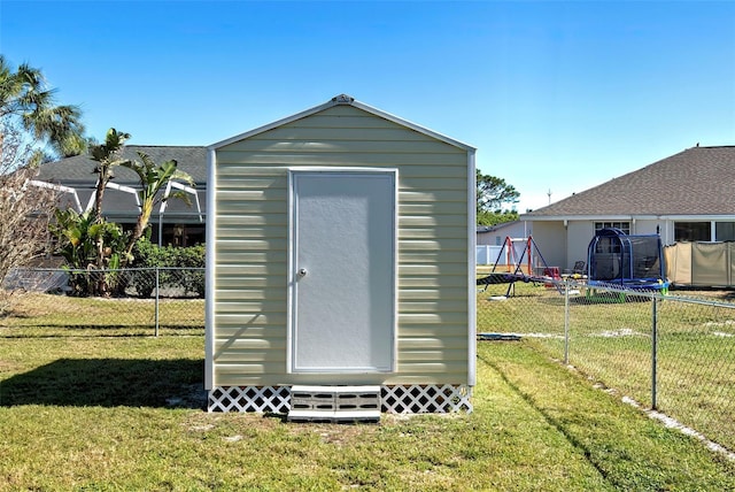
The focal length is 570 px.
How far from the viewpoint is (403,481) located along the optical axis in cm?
377

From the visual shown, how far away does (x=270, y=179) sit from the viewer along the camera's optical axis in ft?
18.2

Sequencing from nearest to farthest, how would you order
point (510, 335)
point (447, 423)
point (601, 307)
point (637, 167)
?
point (447, 423) → point (510, 335) → point (601, 307) → point (637, 167)

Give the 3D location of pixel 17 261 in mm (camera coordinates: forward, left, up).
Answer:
(10055, 6187, -274)

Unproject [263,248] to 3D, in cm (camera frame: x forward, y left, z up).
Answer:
(551, 101, -3)

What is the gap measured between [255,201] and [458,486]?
3.19 meters

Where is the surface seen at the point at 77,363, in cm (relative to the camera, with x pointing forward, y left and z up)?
(748, 381, -155)

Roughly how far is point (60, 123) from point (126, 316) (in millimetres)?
10728

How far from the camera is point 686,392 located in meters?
5.91

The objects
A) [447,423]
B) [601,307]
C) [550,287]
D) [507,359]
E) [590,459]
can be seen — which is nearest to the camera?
[590,459]

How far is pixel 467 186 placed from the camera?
5.59 m

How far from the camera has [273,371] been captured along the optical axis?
18.0 ft

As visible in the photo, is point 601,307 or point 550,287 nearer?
point 601,307

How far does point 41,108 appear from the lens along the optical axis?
18.4m

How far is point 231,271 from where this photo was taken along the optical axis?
18.0ft

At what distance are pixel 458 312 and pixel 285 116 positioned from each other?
100 inches

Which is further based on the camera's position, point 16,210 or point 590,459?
point 16,210

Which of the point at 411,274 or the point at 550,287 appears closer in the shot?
the point at 411,274

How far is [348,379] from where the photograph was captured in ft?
18.0

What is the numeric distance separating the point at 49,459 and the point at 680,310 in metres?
11.9

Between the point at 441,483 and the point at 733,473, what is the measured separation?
1952 mm

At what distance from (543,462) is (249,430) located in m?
2.42

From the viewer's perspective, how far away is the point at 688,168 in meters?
23.5
